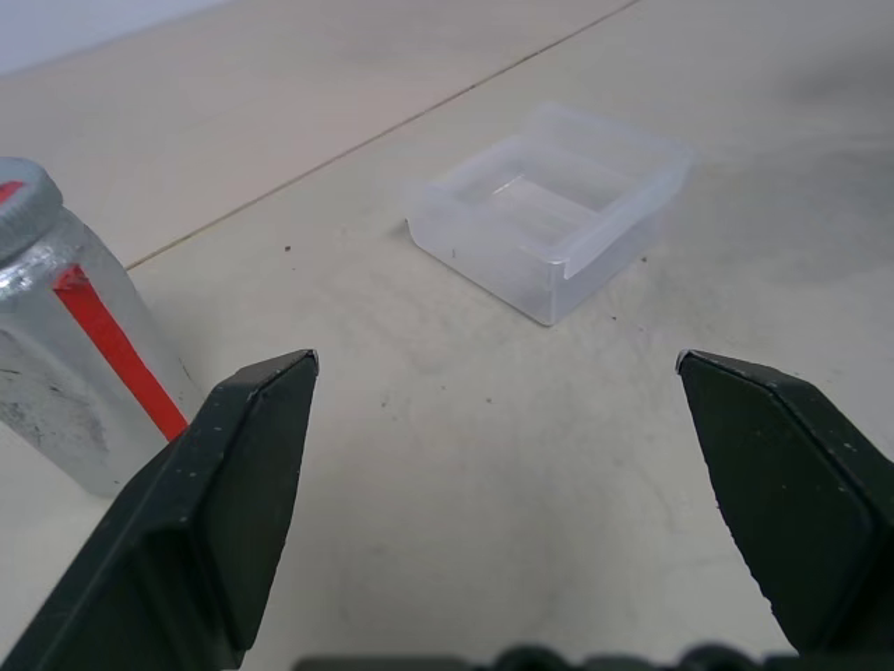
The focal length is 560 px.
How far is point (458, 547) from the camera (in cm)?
17.7
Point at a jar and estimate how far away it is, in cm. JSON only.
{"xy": [70, 350], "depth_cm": 15.8}
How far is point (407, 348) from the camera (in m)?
0.237
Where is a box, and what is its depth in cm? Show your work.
Pixel: (552, 210)
Opposite edges: (480, 152), (641, 253)
Apparent span = sqrt((641 - 480)^2 + (253 - 152)^2) = 190 px
Physical span: about 10.2 cm
Distance from the camera = focal length * physical span / apparent span = 560 * 10.2 / 190 = 30.1 cm
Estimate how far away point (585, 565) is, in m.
0.170
